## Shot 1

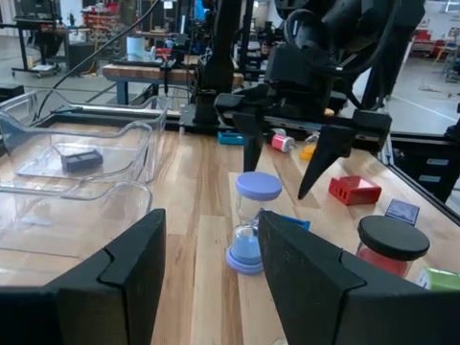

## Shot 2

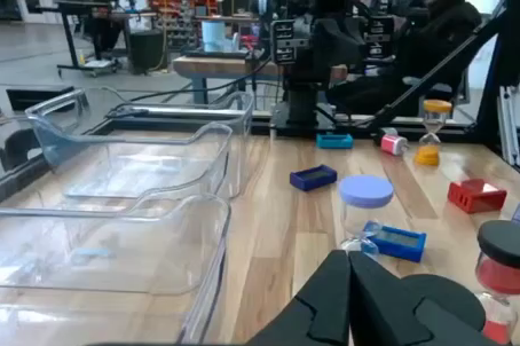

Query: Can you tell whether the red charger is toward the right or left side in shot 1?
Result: right
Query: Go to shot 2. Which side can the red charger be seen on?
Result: right
